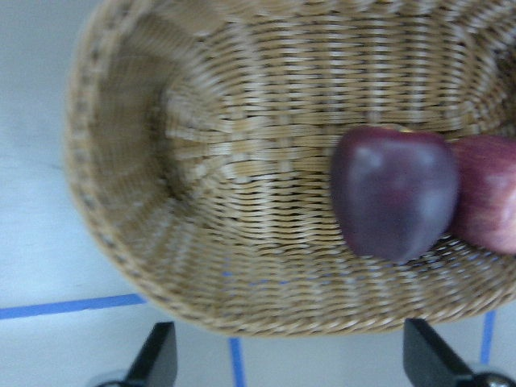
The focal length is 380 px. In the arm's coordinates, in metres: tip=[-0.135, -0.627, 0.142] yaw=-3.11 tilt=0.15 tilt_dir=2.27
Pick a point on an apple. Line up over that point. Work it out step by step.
Apple: pixel (395, 177)
Going straight down, the gripper lands at: (259, 230)
Gap right in the picture ≈ 0.078 m
Gap up in the picture ≈ 0.049 m
Picture right, in the arm's axes = (cos(yaw), sin(yaw)) = (cos(-3.11), sin(-3.11)) = (-1.000, -0.032)
Picture up, in the arm's axes = (-sin(yaw), cos(yaw)) = (0.032, -1.000)
Move = gap right × picture right + gap up × picture up = 0.078 × (-1.000, -0.032) + 0.049 × (0.032, -1.000) = (-0.076, -0.051) m
Goal = tip + move = (-0.135, -0.627) + (-0.076, -0.051) = (-0.211, -0.678) m
Distance to move = √((-0.076)² + (-0.051)²) = 0.092 m
Lined up to begin with (within 0.02 m)? 0.092 ≥ 0.02, so no
